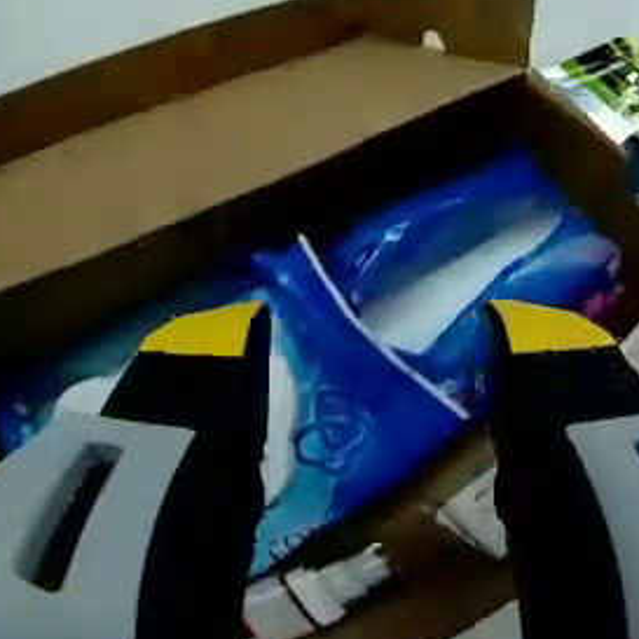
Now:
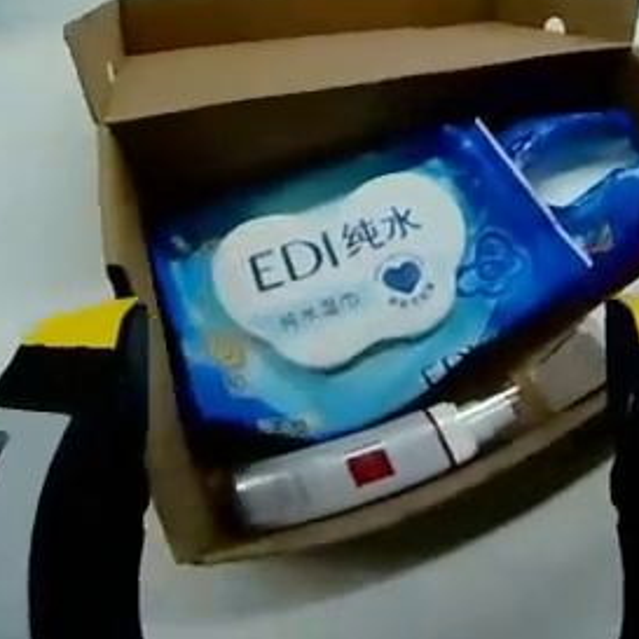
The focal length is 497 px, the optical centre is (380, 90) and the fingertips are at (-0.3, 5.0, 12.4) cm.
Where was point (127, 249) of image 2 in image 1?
out of view
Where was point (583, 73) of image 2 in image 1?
[463, 119]
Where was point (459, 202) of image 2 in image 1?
[287, 350]
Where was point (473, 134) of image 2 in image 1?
[296, 262]
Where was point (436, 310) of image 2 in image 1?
[273, 482]
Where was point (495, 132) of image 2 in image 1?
[328, 248]
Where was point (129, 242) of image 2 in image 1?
out of view
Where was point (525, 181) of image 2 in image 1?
[361, 324]
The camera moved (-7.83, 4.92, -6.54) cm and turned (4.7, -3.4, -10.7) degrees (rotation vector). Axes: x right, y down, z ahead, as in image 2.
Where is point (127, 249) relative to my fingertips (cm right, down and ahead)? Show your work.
In image 1: out of view, so can't triangulate
Estimated depth ≈ 14.1 cm
Right of the camera ≈ -8.2 cm
Down from the camera ≈ 5.2 cm
Offset = (right, down, depth) - fingertips = (-8.2, 5.2, 14.1) - (-0.3, 5.0, 12.4) = (-7.9, 0.2, 1.7) cm
Between the fingers? no
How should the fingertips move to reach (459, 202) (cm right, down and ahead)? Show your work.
In image 1: (287, 350)
Lens distortion: too large to triangulate
Estimated depth ≈ 21.7 cm
Right of the camera ≈ 3.6 cm
Down from the camera ≈ 5.0 cm
Offset = (right, down, depth) - fingertips = (3.6, 5.0, 21.7) - (-0.3, 5.0, 12.4) = (3.9, 0.0, 9.3) cm
Between the fingers? no
